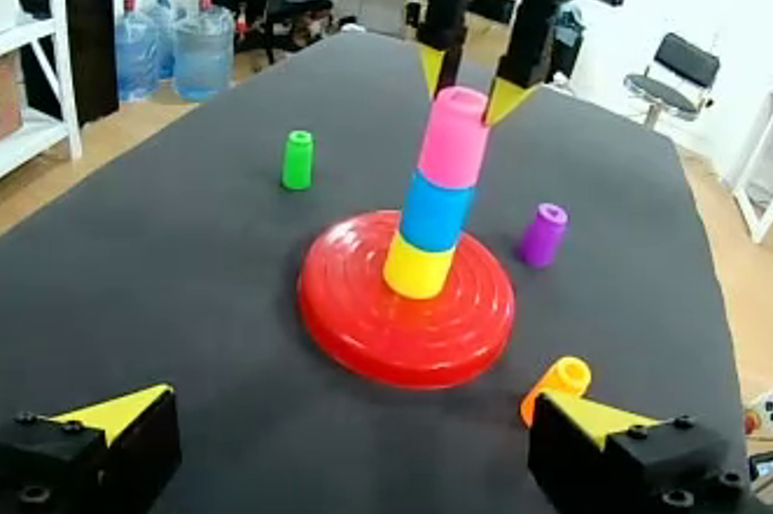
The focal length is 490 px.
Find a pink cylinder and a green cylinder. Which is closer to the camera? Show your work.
Pink cylinder: pixel (451, 157), depth: about 29.7 cm
Green cylinder: pixel (300, 141), depth: about 46.5 cm
Depths: 29.7 < 46.5
Answer: pink cylinder
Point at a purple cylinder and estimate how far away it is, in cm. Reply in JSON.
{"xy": [545, 234], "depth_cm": 42.7}
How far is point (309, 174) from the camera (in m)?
0.487
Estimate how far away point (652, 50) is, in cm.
245.7
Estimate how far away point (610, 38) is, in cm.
257.2
